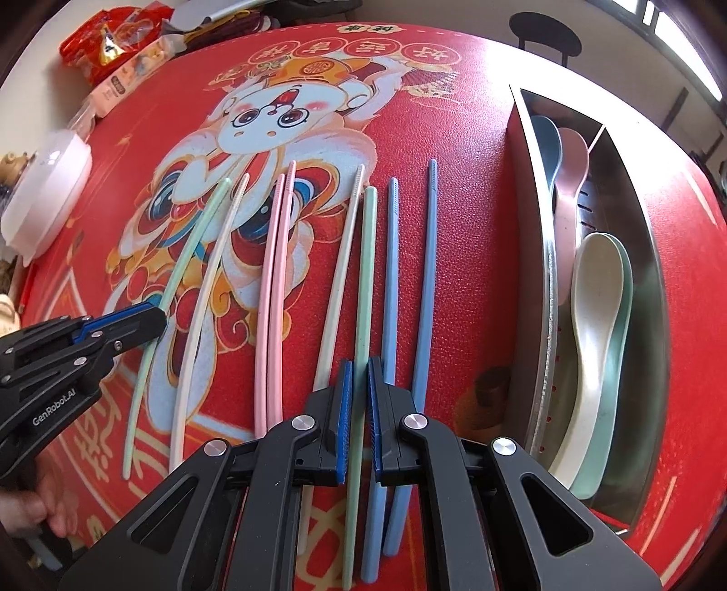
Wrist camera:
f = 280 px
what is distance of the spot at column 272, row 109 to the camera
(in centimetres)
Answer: 20 centimetres
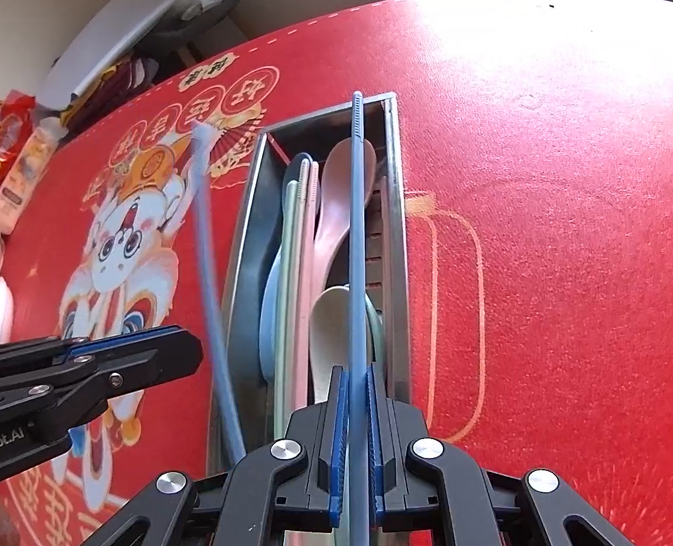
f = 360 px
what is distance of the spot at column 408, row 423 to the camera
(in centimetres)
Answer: 9 centimetres
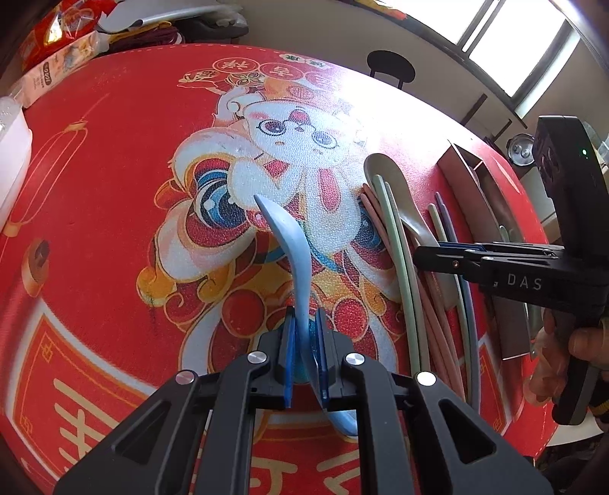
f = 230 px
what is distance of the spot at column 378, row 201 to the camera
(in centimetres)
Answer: 19 centimetres
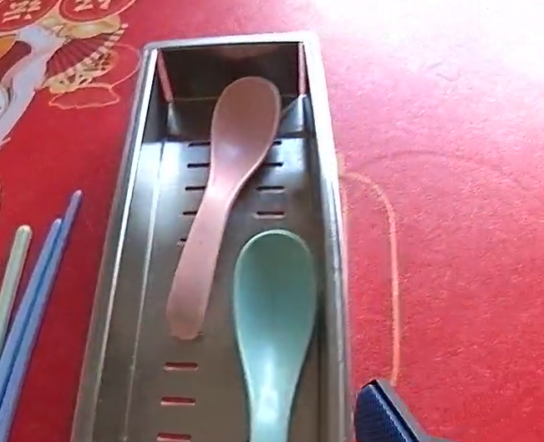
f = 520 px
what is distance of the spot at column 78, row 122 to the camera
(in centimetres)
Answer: 31 centimetres
